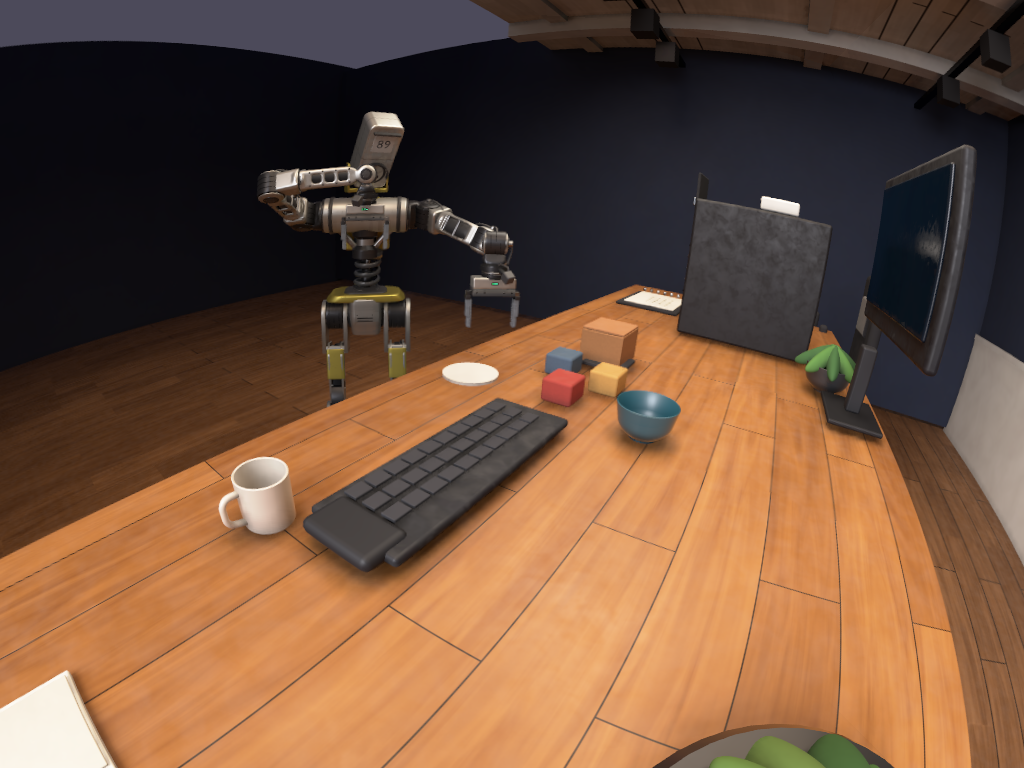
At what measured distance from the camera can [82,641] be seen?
344 millimetres

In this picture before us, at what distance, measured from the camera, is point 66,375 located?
2848mm

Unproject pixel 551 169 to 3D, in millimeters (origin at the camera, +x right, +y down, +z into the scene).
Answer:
(406, -2205, 4480)

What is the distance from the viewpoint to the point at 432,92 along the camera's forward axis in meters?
4.874

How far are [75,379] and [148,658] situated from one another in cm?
413.5

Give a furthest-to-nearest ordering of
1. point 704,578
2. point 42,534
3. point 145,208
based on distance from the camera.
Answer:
point 145,208
point 42,534
point 704,578

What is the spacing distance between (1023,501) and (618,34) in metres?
4.553

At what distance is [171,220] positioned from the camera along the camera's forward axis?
4.178 m

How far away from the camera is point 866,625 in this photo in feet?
1.566

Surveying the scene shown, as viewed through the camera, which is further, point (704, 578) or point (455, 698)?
point (704, 578)

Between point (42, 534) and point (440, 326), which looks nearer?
point (42, 534)

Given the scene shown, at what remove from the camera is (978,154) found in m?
2.248

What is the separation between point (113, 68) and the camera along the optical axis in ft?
9.327

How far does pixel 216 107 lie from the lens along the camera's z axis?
413.1cm

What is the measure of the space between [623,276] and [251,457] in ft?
13.686

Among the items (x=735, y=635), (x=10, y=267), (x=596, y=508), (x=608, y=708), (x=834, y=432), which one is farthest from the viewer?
(x=10, y=267)

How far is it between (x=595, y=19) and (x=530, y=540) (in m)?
4.004

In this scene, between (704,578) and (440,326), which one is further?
(440,326)

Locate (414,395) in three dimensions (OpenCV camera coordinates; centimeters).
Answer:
(-23.3, 2.8, 110.8)

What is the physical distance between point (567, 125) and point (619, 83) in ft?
2.286

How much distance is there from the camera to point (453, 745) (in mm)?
360

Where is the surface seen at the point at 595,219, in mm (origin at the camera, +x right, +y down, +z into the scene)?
(828, -1631, 4419)

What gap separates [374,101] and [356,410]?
235.73 inches
